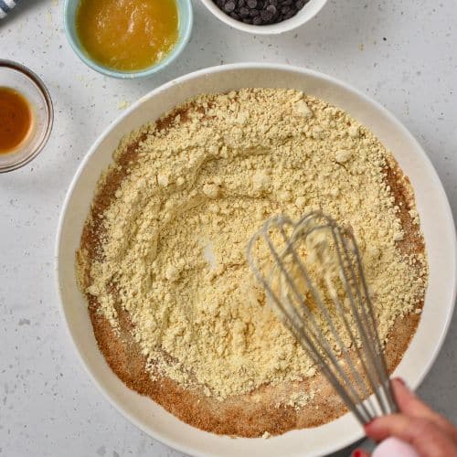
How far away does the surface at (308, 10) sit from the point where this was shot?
approx. 64 cm

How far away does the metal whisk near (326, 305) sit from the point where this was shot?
approx. 64 cm

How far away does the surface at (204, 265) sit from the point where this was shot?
approx. 66 cm

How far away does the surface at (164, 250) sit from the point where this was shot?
approx. 65 cm

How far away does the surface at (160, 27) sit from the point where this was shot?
approx. 64 cm

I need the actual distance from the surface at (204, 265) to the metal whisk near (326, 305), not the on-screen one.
approx. 9 cm

